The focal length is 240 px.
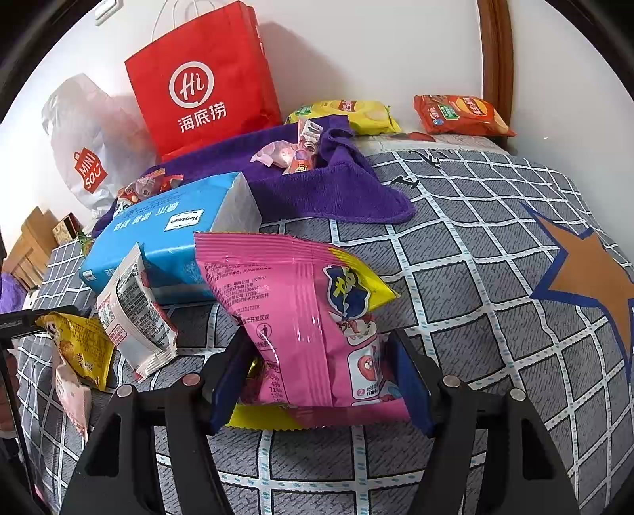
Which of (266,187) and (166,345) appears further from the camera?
(266,187)

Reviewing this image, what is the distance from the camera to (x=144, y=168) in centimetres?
36.1

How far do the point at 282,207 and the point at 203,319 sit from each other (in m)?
0.12

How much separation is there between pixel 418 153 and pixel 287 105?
0.31 metres

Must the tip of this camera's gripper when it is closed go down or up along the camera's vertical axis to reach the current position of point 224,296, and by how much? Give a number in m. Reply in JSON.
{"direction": "up", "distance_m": 0.026}

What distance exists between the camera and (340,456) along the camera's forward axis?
0.292ft

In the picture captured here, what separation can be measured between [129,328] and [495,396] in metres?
0.20

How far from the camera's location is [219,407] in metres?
0.07

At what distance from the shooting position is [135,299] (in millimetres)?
125

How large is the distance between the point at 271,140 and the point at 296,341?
0.35 metres

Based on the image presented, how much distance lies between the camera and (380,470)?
0.265ft

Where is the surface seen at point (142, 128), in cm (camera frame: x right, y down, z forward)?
(-35.7, -28.2, 32.6)

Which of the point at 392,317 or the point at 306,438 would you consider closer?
the point at 306,438

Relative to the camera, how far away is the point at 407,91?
15.34 inches

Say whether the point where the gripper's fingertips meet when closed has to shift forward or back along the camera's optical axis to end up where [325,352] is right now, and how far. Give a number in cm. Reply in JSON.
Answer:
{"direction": "back", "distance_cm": 4.0}

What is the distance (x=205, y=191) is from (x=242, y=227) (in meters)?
0.04

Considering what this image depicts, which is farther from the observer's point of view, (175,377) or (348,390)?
(175,377)

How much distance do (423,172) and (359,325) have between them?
0.705ft

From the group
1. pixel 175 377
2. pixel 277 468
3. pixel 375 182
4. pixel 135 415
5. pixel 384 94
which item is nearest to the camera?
pixel 135 415

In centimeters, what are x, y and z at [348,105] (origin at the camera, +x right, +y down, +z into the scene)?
(4.8, -29.8, 37.0)

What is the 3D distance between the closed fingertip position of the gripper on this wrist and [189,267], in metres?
0.09

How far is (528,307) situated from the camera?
0.374 feet

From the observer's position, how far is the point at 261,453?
0.303 ft

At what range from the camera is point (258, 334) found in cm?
9.1

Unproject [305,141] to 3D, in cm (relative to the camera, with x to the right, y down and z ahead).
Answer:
(-2.0, -15.5, 26.7)

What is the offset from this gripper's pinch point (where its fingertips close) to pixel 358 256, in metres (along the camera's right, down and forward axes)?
(0.026, -0.046, 0.049)

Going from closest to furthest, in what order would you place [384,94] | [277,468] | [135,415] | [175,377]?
[135,415], [277,468], [175,377], [384,94]
